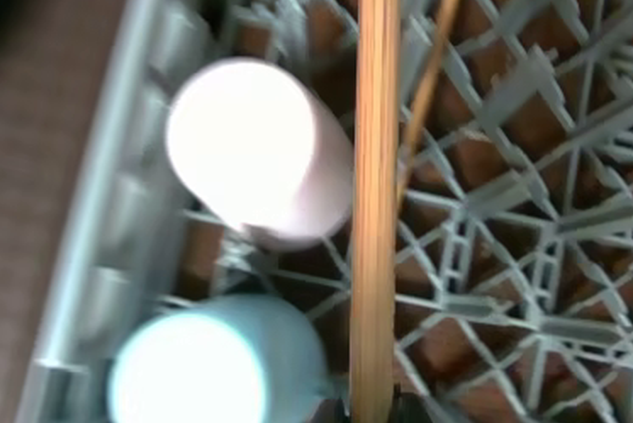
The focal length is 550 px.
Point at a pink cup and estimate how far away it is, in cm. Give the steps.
Pixel: (260, 148)
Endpoints: (211, 210), (315, 98)
Span in pixels = √((315 − 211)² + (210 − 98)²) = 153 px
Real span ≈ 5.8 cm
Distance from the camera = focal length × real span ÷ span in pixels = 550 × 5.8 ÷ 153 = 20.8 cm
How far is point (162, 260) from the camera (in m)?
0.276
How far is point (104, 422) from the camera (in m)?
0.244
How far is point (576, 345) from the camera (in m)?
0.297
